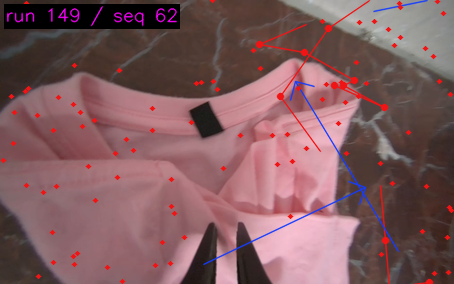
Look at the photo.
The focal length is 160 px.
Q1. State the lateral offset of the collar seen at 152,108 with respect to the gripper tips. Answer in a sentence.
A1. Compared with the fingertips, the collar seen at 152,108 sits off to the side by 46 millimeters to the left.

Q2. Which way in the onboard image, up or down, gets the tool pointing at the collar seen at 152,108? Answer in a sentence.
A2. From the wrist cam's viewpoint, getting the tool on the collar seen at 152,108 means going up.

